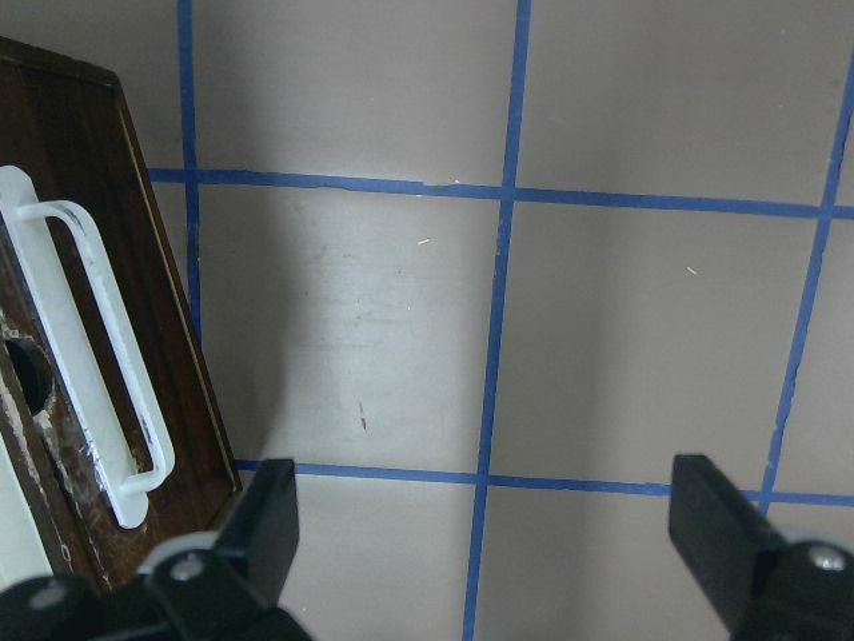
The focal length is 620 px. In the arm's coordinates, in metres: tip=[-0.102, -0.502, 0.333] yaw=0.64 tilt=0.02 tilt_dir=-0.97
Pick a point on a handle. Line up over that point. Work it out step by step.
Handle: pixel (126, 486)
Spot straight below the gripper: (462, 274)
Offset right in the picture ≈ -0.189 m
Offset up in the picture ≈ -0.090 m
Picture right, in the arm's axes = (cos(yaw), sin(yaw)) = (cos(0.64), sin(0.64)) = (0.802, 0.597)
Picture up, in the arm's axes = (-sin(yaw), cos(yaw)) = (-0.597, 0.802)
Move = offset right × picture right + offset up × picture up = -0.189 × (0.802, 0.597) + (-0.090) × (-0.597, 0.802) = (-0.098, -0.185) m
New position = tip + move = (-0.102, -0.502) + (-0.098, -0.185) = (-0.200, -0.687) m
Length of the move = √((-0.098)² + (-0.185)²) = 0.209 m
Lined up before the move (within 0.02 m)? 0.209 ≥ 0.02, so no
